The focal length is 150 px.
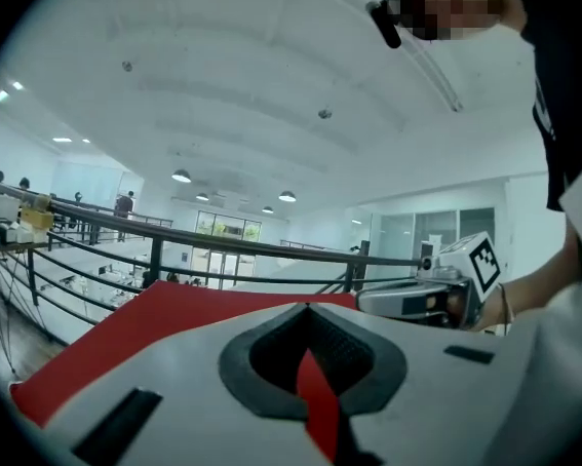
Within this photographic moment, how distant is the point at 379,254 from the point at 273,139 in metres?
4.952

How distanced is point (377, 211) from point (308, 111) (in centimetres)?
375.0

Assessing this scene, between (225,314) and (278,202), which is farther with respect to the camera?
(278,202)

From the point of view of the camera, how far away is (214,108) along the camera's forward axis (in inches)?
111.42

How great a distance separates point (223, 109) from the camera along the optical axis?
9.419 ft

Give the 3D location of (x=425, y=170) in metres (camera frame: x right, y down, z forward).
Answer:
(2.271, -1.043, 1.948)

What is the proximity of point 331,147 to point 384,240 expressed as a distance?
11.514 feet

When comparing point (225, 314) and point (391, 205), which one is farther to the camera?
point (391, 205)

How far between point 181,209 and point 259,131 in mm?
5011

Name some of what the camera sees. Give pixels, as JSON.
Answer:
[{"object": "red table", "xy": [118, 332]}]

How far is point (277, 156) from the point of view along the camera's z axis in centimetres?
454.0

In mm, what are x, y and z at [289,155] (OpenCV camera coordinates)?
(-60, -2362, 4384)

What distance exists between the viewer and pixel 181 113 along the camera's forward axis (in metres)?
2.895

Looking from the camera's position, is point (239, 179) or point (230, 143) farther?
point (239, 179)

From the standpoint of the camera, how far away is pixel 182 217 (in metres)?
6.121

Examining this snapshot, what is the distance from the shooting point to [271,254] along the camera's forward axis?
3.362 ft

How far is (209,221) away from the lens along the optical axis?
639.9 cm

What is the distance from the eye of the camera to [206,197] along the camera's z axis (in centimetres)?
608.5
